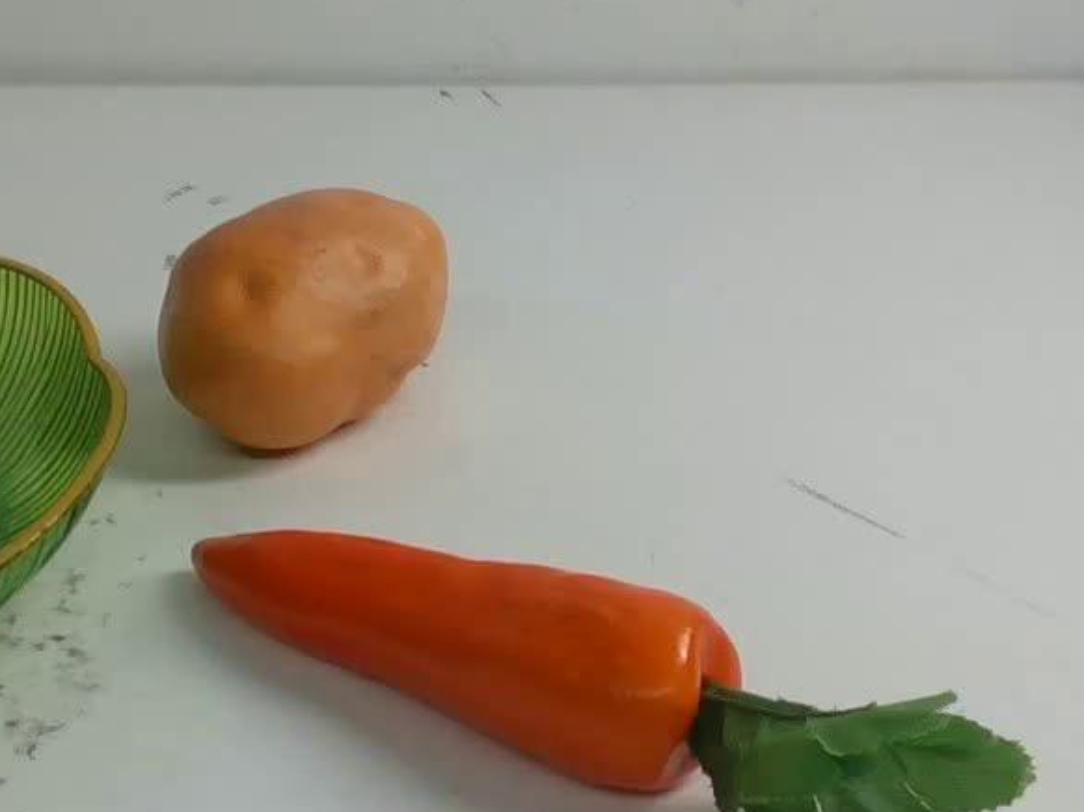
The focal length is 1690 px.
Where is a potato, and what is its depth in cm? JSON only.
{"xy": [306, 291], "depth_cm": 44.0}
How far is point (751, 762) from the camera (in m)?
0.312
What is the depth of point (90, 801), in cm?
35.0
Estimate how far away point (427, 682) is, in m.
0.363
